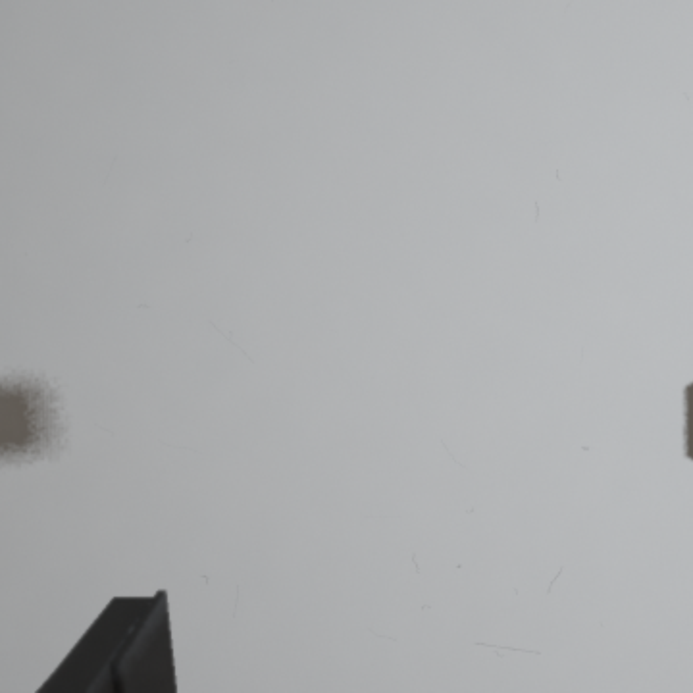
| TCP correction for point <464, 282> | 3 millimeters to the left, then 19 millimeters up |
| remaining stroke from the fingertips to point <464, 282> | 126 millimeters |
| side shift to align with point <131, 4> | 80 millimeters to the left |
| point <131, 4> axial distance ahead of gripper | 128 millimeters |
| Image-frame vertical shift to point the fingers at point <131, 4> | up |
